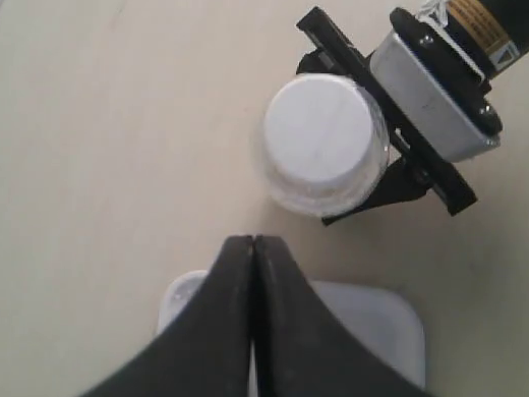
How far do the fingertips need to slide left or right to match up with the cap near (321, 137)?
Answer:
Around 24 mm to the right.
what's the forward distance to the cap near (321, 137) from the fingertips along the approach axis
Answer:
Roughly 75 mm ahead of the tips.
